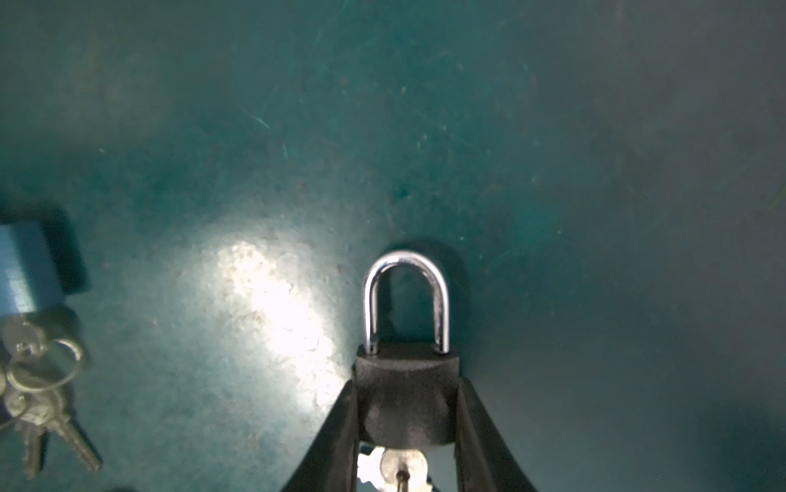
How far should the jaws open to grab the dark grey padlock? Report lengths in cm. Digits only. 2.9
What's the camera depth reading for the silver shackle? Report lengths in cm. Digits only. 8.5
